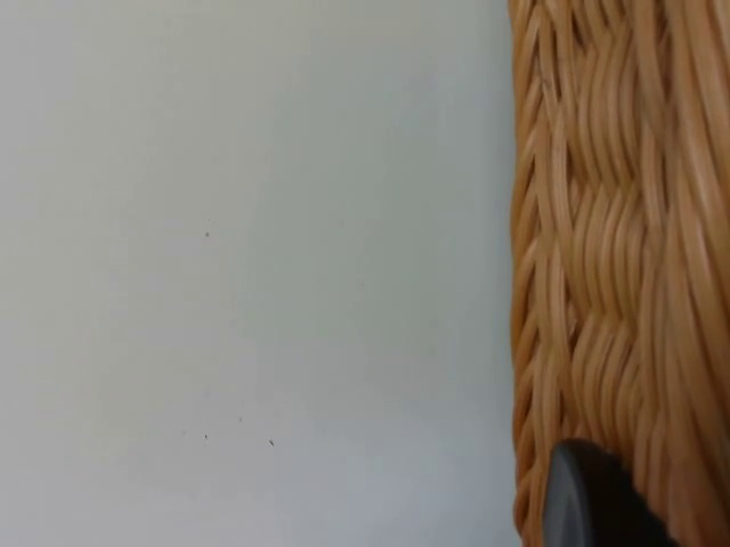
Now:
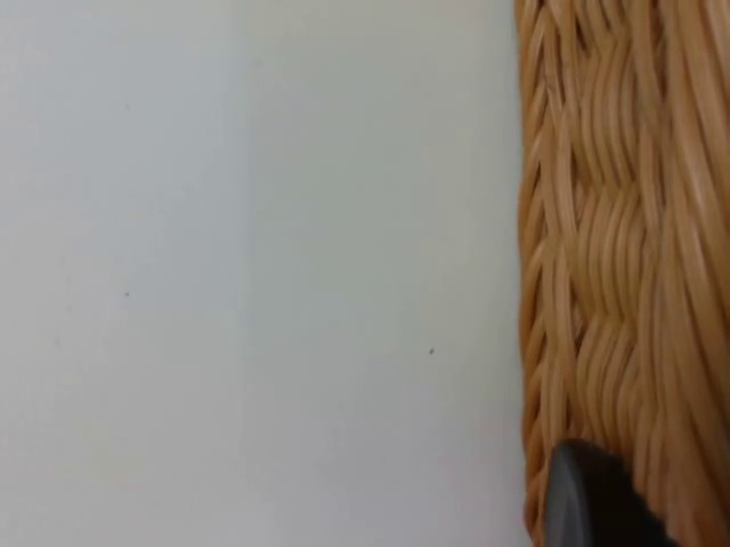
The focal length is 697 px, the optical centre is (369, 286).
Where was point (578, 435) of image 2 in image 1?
moved
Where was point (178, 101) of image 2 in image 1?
[5, 46]
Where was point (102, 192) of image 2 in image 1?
out of view
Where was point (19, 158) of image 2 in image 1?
out of view
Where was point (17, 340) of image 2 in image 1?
out of view
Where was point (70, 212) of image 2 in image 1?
out of view
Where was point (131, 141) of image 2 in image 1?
out of view
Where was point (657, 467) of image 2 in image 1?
on the gripper
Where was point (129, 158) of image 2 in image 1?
out of view
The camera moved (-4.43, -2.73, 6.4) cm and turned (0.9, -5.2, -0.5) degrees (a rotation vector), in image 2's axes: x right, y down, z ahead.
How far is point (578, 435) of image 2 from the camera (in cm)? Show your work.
Same point in image 1: it moved, so can't triangulate
Estimated depth ≈ 12.8 cm
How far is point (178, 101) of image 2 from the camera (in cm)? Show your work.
Same point in image 1: (5, 46)
Lens distortion: small
Corrected for the turn = (5, 46) rotated by (-0.9, 5.2, 0.5) degrees = (86, 65)
Parallax in x = 86 - 178 = -92 px
Pixels from centre = 86 - 369 = -283 px
Depth = (focal length · move right - pixels from centre · move ahead) / parallax = (697 · (-4.43) - (-283) · 6.4) / (-92) = (-3087.71 - (-1811.2)) / (-92) = -1276.51 / (-92) = 13.9 cm
